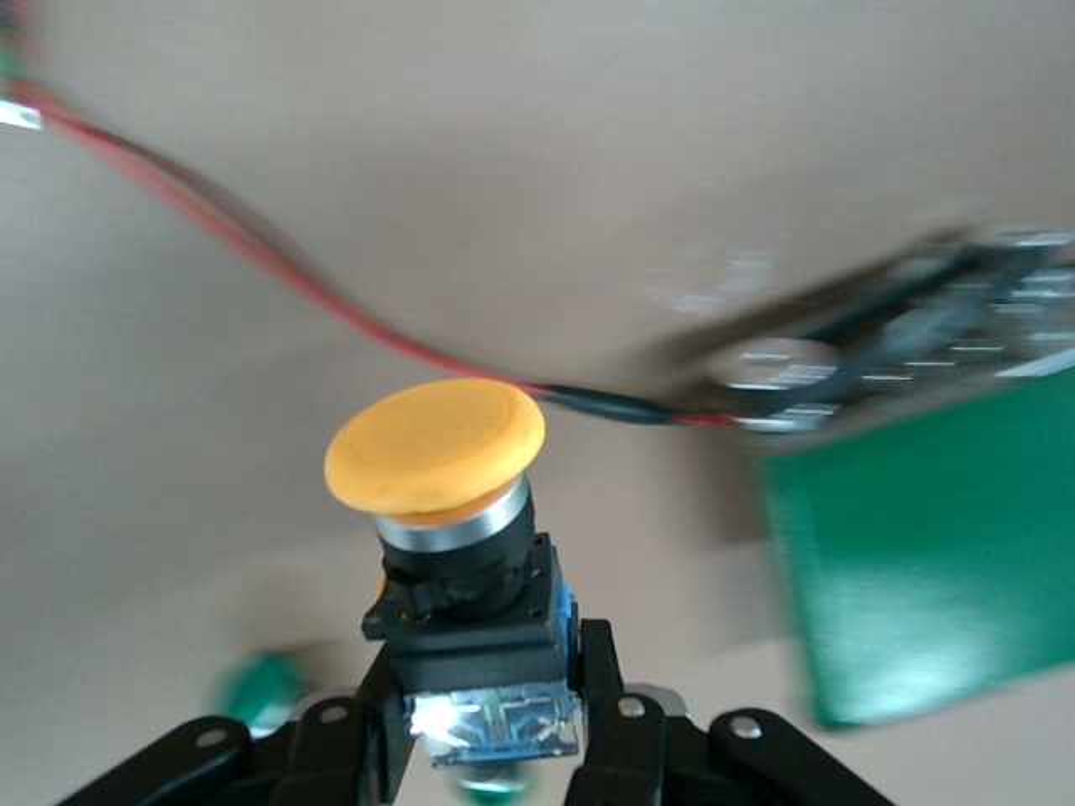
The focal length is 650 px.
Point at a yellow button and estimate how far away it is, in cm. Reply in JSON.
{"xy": [434, 449], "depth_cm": 10.7}
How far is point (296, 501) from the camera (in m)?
0.275
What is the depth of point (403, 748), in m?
0.138
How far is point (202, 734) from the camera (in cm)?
10.7
